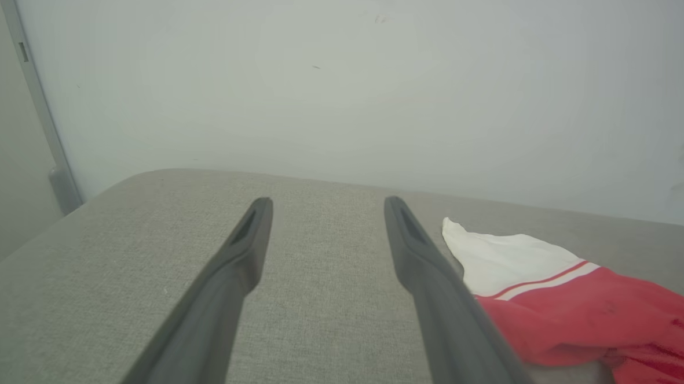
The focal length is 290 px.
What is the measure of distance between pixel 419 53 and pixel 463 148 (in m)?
0.217

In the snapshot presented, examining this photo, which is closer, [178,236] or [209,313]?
[209,313]

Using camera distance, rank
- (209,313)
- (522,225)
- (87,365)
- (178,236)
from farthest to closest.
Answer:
(522,225), (178,236), (87,365), (209,313)

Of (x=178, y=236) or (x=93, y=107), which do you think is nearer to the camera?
(x=178, y=236)

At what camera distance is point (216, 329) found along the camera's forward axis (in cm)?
6.3

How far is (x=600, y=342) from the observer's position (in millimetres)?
195

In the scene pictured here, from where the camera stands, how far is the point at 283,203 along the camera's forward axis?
1.285 ft

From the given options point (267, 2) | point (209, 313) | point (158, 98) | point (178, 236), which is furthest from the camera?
point (158, 98)

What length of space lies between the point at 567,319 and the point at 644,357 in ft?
0.181

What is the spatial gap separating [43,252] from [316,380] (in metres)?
0.313

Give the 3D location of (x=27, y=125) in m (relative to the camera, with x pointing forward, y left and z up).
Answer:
(0.559, 0.675, 0.143)

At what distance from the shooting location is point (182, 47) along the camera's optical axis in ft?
1.742

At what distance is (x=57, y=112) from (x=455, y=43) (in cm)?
86.9

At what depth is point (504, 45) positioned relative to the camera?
504 millimetres

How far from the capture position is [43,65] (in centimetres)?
55.6

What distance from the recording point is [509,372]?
0.165ft

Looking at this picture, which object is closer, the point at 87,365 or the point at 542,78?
the point at 87,365

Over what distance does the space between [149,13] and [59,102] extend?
32.0cm

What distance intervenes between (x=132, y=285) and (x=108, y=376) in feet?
0.268

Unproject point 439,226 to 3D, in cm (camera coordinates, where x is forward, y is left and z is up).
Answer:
(38.0, -12.9, -4.6)

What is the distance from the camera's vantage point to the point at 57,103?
597 millimetres

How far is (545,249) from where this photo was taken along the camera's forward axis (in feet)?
1.108

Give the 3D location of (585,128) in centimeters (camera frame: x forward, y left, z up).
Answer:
(57.0, -50.0, 13.0)
